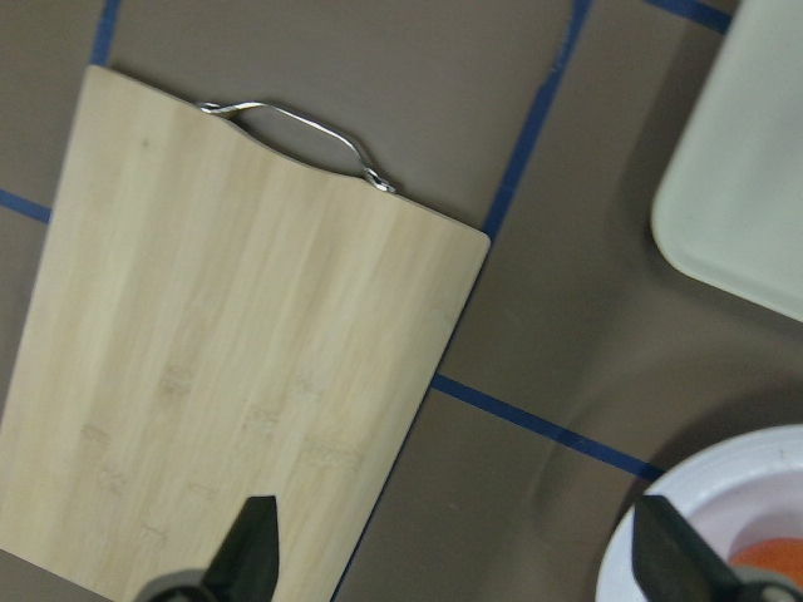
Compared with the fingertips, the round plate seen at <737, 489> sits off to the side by 17.9 centimeters to the right.
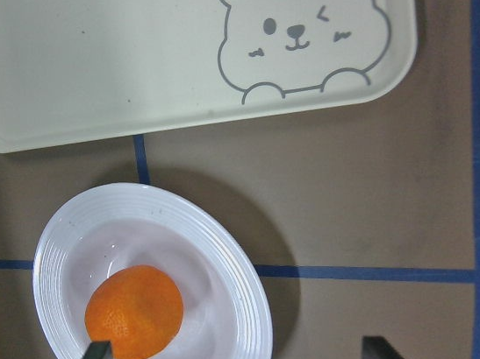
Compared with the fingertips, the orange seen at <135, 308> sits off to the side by 6.3 centimeters to the left.
